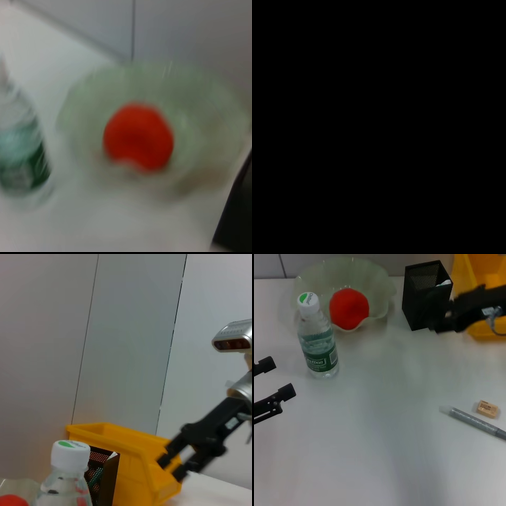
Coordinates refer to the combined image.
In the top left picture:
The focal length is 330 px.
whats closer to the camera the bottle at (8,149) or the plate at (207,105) The bottle, I think.
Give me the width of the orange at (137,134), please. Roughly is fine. I'd put it at 8 centimetres.
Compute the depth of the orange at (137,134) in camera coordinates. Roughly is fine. Estimated at 35 centimetres.
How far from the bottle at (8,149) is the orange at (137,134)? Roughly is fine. Looks like 13 centimetres.
